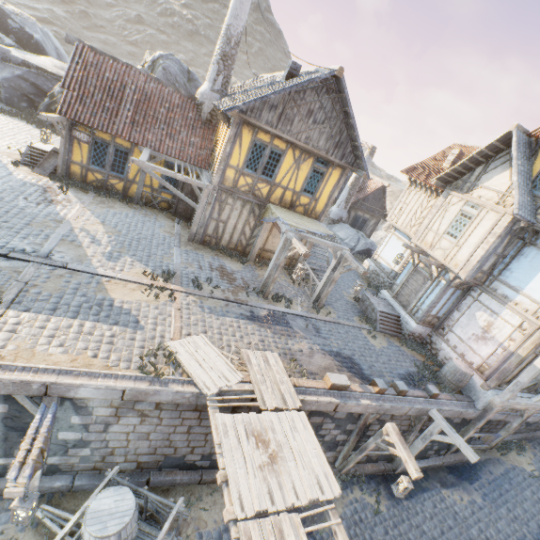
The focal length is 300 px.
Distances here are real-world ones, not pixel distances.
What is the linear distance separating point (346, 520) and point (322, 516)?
2.92 ft

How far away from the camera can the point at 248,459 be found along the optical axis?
20.0ft

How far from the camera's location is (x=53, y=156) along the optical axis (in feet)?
48.9

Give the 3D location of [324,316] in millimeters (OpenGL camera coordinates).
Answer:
(2419, -2097, -13395)

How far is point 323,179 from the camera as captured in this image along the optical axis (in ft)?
47.5

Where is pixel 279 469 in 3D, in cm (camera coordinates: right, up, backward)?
(21, -418, -618)

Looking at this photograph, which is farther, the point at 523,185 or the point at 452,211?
the point at 452,211

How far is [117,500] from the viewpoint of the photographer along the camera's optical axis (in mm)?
6076

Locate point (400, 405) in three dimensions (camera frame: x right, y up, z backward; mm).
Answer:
(4418, -4587, -10072)

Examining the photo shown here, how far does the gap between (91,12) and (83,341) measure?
3048 inches

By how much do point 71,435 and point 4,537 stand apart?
7.18 feet

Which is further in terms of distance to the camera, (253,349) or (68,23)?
(68,23)

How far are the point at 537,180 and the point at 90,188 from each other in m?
19.4

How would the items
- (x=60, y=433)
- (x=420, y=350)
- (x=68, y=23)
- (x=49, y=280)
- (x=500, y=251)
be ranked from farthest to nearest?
(x=68, y=23), (x=420, y=350), (x=500, y=251), (x=49, y=280), (x=60, y=433)

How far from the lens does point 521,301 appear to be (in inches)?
464

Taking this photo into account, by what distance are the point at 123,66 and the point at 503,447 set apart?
84.0 ft

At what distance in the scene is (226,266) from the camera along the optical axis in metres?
13.8

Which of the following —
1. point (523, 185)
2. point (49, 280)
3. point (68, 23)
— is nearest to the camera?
point (49, 280)

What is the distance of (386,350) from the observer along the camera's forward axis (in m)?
13.2

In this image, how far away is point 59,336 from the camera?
7130 mm

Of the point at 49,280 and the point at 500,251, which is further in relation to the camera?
the point at 500,251

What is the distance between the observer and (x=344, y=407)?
9227mm

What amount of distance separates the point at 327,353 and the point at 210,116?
13287 mm
